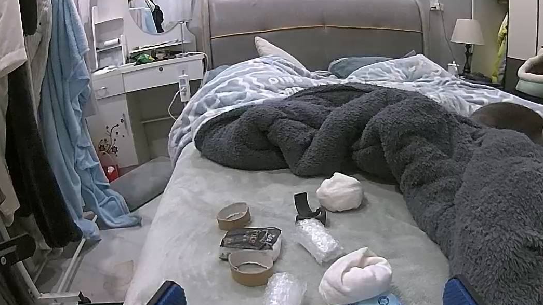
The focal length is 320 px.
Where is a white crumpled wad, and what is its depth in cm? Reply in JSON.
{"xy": [357, 274], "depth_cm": 28.5}
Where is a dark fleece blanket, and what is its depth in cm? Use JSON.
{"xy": [445, 170], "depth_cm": 43.4}
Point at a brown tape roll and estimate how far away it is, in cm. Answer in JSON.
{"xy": [253, 266], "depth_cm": 35.1}
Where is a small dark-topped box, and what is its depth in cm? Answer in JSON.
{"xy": [254, 240], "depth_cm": 39.1}
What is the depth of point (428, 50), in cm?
222.6
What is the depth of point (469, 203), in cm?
29.2
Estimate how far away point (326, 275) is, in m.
0.30
